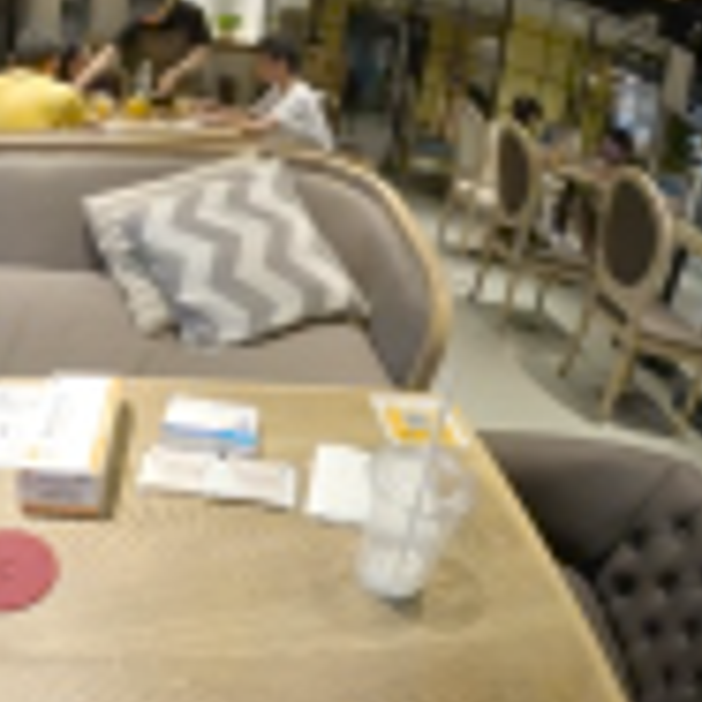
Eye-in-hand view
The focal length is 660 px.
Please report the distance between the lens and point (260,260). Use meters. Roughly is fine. 1.4 m or so.
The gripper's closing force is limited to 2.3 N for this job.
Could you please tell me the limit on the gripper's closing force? The gripper's closing force is limited to 2.3 N.
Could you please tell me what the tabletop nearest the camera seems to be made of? Light wood
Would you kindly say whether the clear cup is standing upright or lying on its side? Standing upright
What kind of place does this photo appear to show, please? It appears to be a café or restaurant seating area.
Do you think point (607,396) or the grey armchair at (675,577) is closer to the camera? It's the grey armchair at (675,577).
